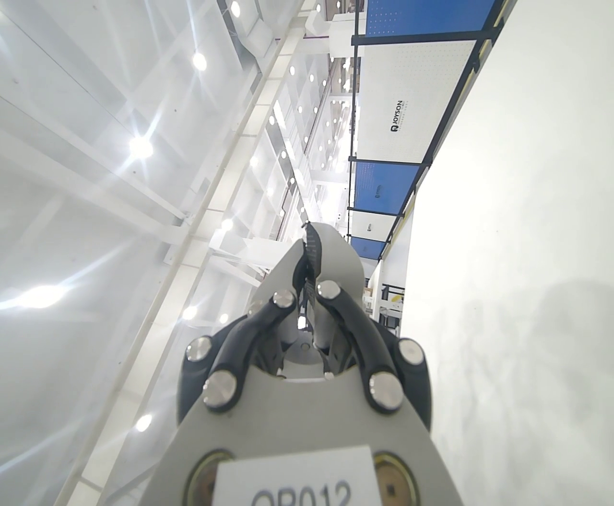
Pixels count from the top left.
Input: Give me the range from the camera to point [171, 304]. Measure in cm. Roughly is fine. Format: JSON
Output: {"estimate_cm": 320}
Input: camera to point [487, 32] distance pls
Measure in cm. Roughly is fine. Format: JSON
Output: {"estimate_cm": 166}
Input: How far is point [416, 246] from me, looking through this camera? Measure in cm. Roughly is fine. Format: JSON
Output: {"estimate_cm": 51}
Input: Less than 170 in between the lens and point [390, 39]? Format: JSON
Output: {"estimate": true}
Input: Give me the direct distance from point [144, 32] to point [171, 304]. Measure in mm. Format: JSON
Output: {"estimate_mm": 3618}
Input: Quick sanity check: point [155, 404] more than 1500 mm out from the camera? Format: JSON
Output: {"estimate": true}
